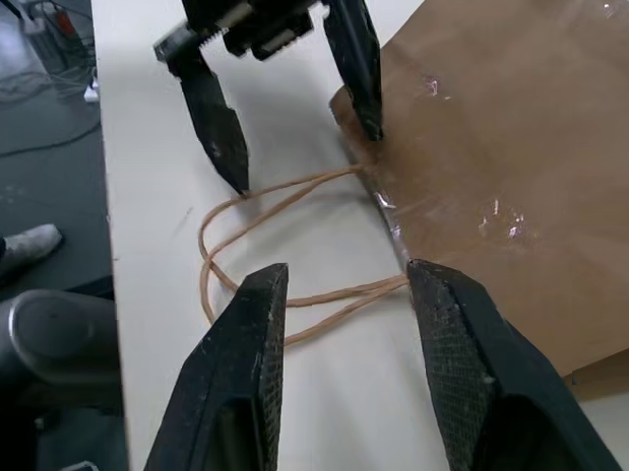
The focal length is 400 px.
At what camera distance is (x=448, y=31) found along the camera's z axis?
19.6cm

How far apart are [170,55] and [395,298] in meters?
0.161

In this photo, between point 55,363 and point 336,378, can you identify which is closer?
point 336,378

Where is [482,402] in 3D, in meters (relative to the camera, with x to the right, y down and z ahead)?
(0.025, 0.025, 0.060)

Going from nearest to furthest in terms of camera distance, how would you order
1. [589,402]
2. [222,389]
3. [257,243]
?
[222,389]
[589,402]
[257,243]

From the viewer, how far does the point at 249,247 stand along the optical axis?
0.206 meters

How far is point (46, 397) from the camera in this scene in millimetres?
300

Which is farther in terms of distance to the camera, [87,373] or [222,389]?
[87,373]

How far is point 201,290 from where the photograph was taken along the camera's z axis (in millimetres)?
192

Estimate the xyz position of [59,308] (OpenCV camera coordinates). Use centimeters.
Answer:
(-21.1, 6.0, 32.4)

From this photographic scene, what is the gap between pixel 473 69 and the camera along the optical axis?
0.183 m

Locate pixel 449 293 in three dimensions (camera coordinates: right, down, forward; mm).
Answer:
(25, 11, 74)

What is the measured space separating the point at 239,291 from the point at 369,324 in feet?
0.362

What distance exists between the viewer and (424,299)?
0.088m

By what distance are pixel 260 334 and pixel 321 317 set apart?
117 mm

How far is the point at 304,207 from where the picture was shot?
0.721ft

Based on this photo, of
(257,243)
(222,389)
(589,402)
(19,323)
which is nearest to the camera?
(222,389)

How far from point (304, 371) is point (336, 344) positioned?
18 millimetres

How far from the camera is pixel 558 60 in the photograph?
157mm

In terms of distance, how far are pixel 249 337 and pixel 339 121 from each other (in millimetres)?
185

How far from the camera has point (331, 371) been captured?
167 millimetres

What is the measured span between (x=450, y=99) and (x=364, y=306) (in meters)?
0.104

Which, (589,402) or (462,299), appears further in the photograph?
(589,402)
